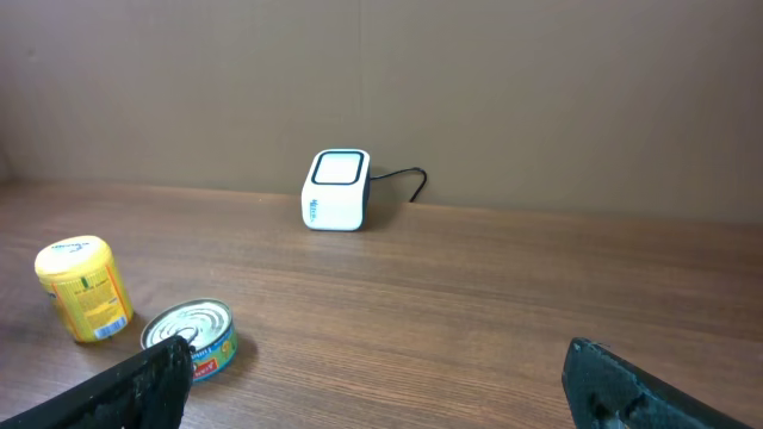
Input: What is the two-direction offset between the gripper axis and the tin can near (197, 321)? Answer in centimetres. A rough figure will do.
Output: Move the gripper 16 centimetres left and 16 centimetres down.
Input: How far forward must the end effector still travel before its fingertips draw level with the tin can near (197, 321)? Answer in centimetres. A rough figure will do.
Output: Close to 20 centimetres.
